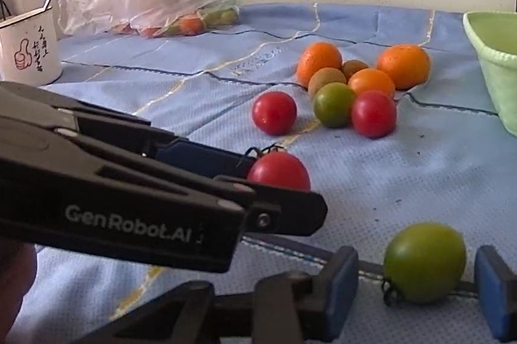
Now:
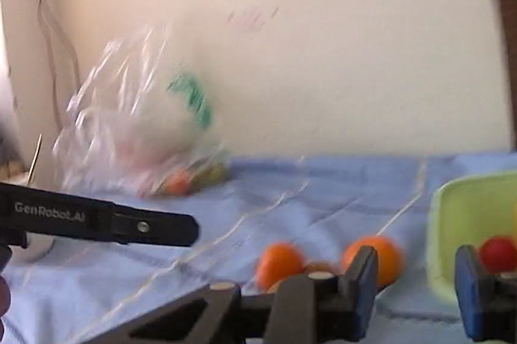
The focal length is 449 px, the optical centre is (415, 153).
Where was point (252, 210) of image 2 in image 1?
[271, 40]
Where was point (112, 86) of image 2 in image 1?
out of view
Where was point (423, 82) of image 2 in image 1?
out of view
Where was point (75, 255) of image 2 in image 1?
[88, 78]
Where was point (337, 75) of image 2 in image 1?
out of view
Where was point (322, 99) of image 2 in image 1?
out of view
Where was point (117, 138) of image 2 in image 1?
out of view
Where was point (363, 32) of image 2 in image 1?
out of view
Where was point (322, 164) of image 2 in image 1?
[336, 10]
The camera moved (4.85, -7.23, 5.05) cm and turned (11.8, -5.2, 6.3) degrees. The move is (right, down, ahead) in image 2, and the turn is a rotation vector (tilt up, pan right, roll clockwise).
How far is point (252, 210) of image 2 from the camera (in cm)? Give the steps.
In image 1: (271, 40)
Lens distortion: too large to triangulate
Estimated depth: about 46.7 cm
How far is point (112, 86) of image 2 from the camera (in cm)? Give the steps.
In image 1: out of view, so can't triangulate
Estimated depth: about 54.4 cm
